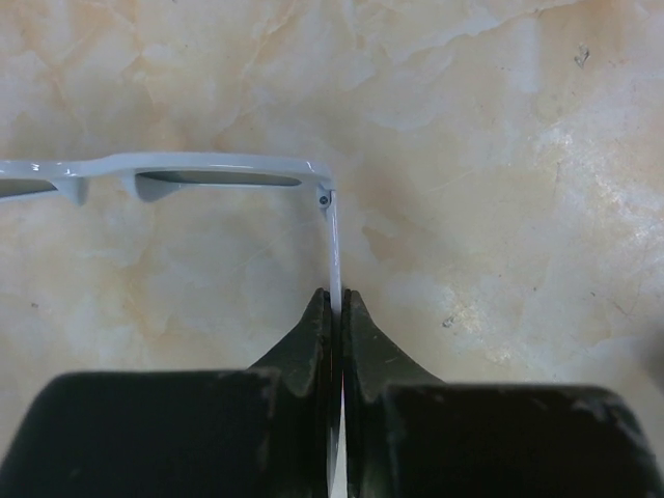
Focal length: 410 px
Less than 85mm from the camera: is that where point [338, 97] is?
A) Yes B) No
B
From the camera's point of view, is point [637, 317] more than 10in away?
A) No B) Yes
A
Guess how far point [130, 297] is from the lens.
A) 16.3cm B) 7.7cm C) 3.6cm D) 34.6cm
A
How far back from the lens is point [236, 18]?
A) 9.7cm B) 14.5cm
B
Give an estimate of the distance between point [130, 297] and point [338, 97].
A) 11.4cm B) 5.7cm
A
